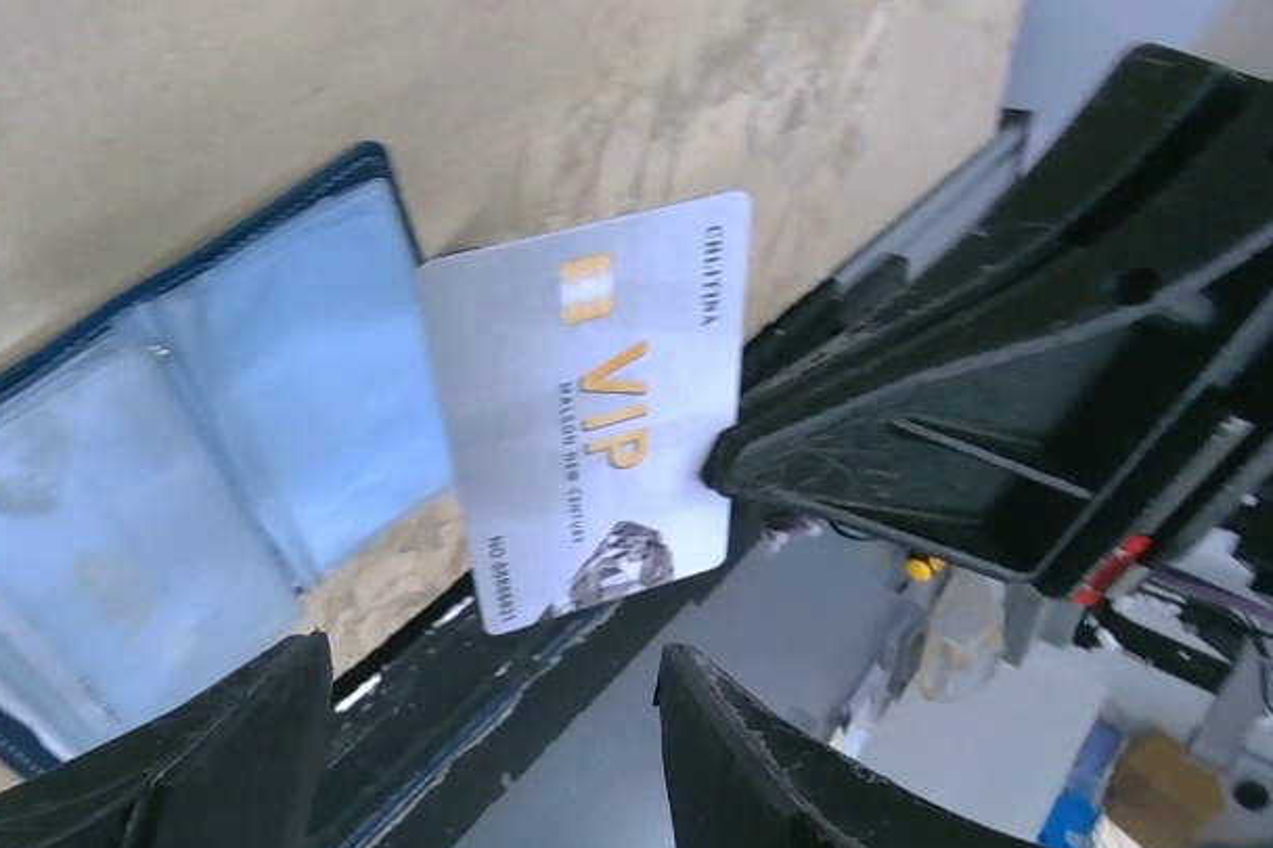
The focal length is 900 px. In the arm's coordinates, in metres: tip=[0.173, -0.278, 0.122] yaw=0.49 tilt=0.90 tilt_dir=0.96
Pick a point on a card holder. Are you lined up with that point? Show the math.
Card holder: pixel (65, 553)
Spot straight below the gripper: (167, 476)
Error right in the image ≈ -0.026 m
Error up in the image ≈ -0.010 m
Image right, in the arm's axes = (cos(yaw), sin(yaw)) = (cos(0.49), sin(0.49)) = (0.882, 0.471)
Image up, in the arm's axes = (-sin(yaw), cos(yaw)) = (-0.471, 0.882)
Move = error right · image right + error up · image up = -0.026 · (0.882, 0.471) + (-0.010) · (-0.471, 0.882) = (-0.018, -0.021) m
Goal = tip + move = (0.173, -0.278) + (-0.018, -0.021) = (0.155, -0.299) m
Distance to move = √((-0.018)² + (-0.021)²) = 0.028 m
Lined up (within 0.02 m)? 0.028 ≥ 0.02, so no
